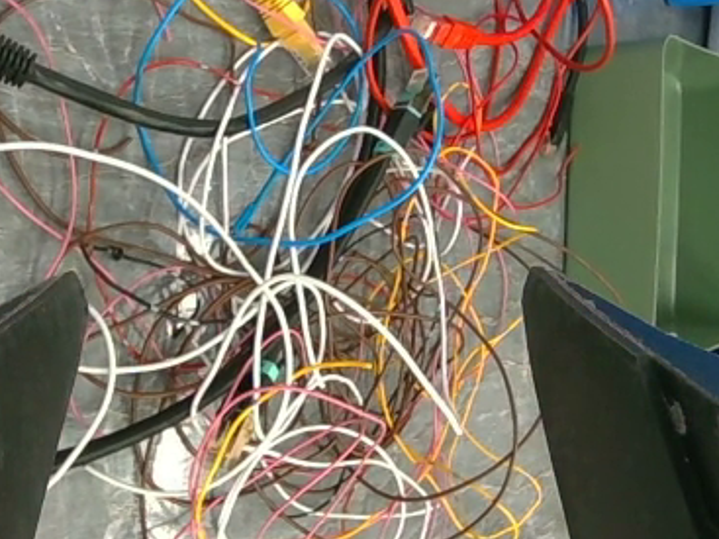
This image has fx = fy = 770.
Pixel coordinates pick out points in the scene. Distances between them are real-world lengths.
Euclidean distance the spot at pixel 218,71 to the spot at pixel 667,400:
8.9 inches
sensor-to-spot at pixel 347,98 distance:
12.4 inches
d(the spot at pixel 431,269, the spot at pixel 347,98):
4.3 inches
